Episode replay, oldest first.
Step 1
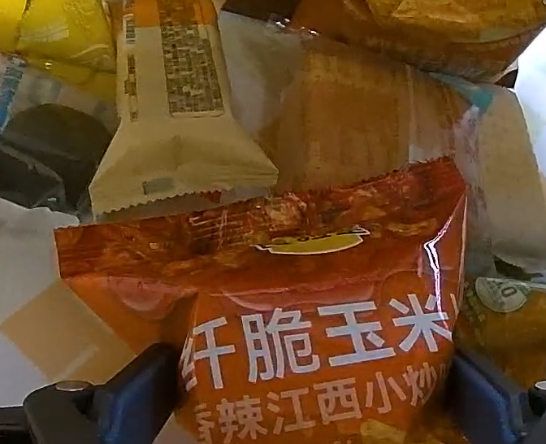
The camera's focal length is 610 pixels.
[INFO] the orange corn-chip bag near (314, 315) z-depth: 12 centimetres
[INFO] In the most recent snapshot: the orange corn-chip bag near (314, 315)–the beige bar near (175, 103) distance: 11 centimetres
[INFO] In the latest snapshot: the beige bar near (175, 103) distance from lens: 21 centimetres
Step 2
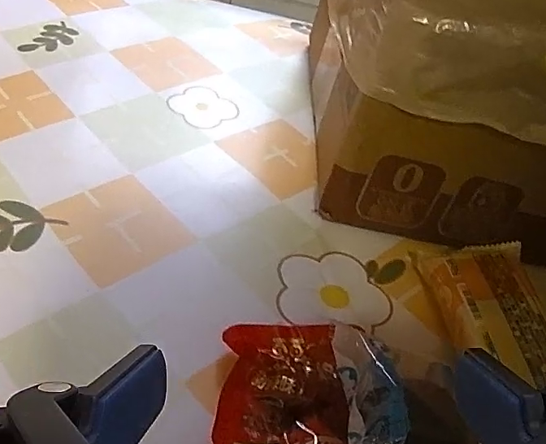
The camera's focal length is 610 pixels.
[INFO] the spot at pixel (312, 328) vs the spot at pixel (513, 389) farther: The spot at pixel (312, 328)
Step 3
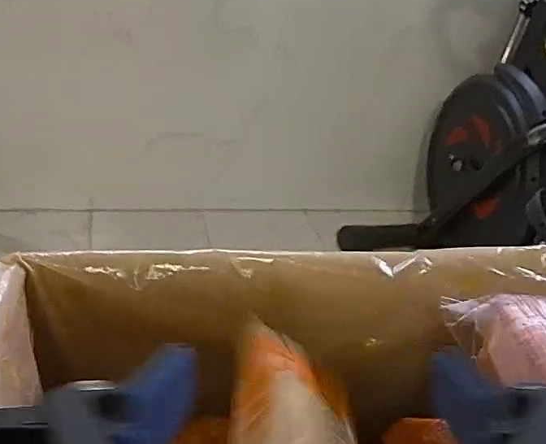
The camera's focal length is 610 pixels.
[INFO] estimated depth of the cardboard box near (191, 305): 24 centimetres
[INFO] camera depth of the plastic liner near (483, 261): 27 centimetres
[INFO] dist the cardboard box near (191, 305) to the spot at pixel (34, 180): 140 centimetres
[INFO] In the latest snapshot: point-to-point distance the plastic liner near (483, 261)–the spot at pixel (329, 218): 146 centimetres
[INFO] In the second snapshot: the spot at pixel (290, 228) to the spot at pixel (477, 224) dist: 10 centimetres
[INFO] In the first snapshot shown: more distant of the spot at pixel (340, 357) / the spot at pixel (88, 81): The spot at pixel (88, 81)
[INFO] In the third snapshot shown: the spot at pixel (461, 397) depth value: 11 centimetres
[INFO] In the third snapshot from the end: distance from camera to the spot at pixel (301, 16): 28 centimetres
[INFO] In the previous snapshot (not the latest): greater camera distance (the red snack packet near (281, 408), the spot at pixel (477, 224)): The spot at pixel (477, 224)
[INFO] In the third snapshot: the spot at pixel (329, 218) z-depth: 172 centimetres
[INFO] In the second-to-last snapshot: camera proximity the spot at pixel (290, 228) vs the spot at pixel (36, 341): The spot at pixel (36, 341)
